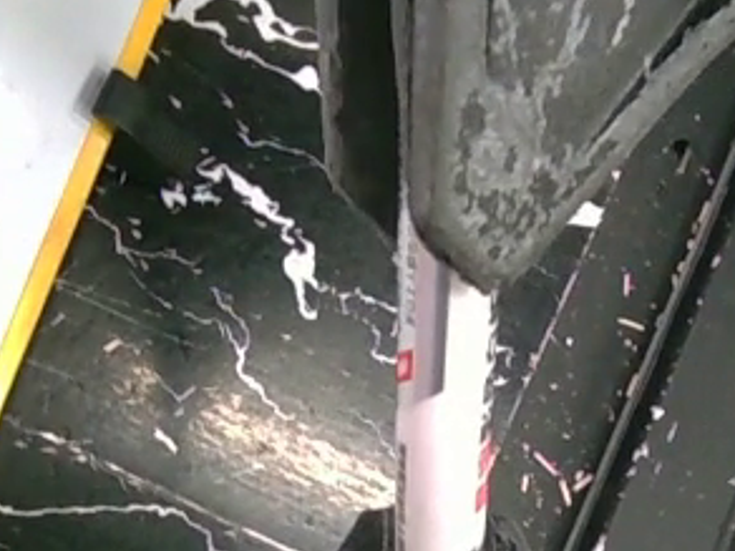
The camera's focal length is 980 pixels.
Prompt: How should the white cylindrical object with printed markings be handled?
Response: Grip it gently but firmly around its barrel so it doesn't slip or roll.

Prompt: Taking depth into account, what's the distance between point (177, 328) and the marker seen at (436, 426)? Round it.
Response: 19 cm

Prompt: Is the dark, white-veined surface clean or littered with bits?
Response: Littered with small bits

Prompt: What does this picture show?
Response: A close-up of a worn grey gripper at a white, pen-like object with red markings, over a black surface with white marble-like veins and scattered debris.

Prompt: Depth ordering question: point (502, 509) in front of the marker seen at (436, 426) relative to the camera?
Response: no

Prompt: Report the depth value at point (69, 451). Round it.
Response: 27 cm

